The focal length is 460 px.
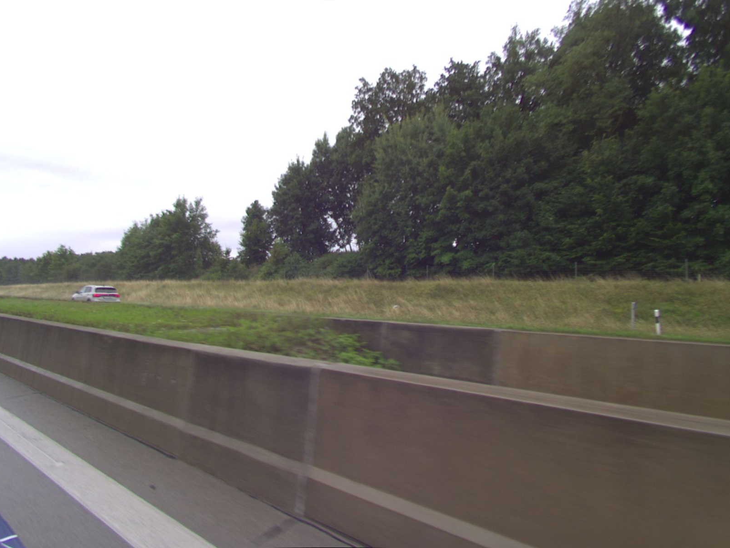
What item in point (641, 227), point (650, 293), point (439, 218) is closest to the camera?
point (650, 293)

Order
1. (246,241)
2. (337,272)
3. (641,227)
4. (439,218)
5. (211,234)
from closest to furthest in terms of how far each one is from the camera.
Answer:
(641,227), (439,218), (337,272), (246,241), (211,234)

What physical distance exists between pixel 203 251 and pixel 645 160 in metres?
63.6

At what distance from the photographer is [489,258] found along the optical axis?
1554 inches

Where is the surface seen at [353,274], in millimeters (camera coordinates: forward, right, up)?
(48969, -1351, -7)

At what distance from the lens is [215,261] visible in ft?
248

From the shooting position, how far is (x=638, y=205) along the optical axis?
33669mm

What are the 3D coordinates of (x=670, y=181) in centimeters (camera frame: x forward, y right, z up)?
(3347, 2122, 627)

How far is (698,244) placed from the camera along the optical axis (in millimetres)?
30640

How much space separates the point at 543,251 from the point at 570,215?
3233mm

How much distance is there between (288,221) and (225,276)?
444 inches

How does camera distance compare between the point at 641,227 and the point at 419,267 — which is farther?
the point at 419,267

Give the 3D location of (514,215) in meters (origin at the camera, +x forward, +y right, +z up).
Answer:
(38.58, 12.25, 4.67)

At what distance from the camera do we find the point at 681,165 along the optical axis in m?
34.3

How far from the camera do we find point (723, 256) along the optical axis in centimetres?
3018

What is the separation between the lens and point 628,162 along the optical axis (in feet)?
117

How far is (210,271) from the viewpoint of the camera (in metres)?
65.9

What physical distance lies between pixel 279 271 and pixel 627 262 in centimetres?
3879

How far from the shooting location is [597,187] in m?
34.2

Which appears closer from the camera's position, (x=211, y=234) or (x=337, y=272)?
(x=337, y=272)

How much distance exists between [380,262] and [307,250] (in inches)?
711

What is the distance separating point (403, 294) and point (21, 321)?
26.8 m

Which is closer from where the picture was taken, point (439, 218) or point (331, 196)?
point (439, 218)
